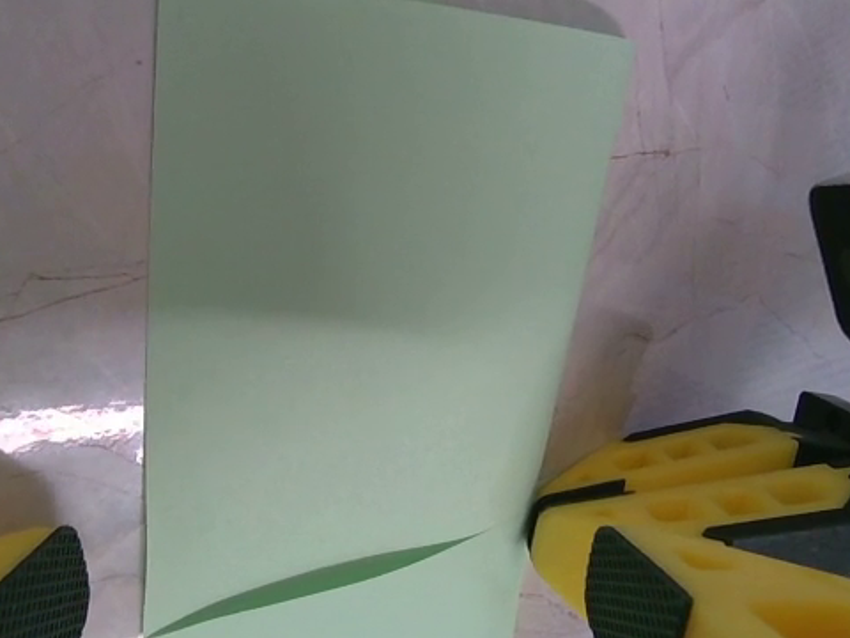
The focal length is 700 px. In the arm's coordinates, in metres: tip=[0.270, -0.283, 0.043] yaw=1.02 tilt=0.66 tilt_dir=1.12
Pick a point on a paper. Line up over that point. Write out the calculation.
Paper: at (379, 165)
Where the gripper would land: (238, 474)
Gap right in the image ≈ 0.026 m
Gap up in the image ≈ 0.047 m
Image right, in the arm's axes = (cos(yaw), sin(yaw)) = (cos(1.02), sin(1.02)) = (0.523, 0.852)
Image up, in the arm's axes = (-sin(yaw), cos(yaw)) = (-0.852, 0.523)
Move = gap right · image right + gap up · image up = 0.026 · (0.523, 0.852) + 0.047 · (-0.852, 0.523) = (-0.026, 0.047) m
Target = tip + move = (0.270, -0.283) + (-0.026, 0.047) = (0.244, -0.236) m
Length of the move = √((-0.026)² + 0.047²) = 0.054 m
Lined up before moving (within 0.02 m)? 0.054 ≥ 0.02, so no
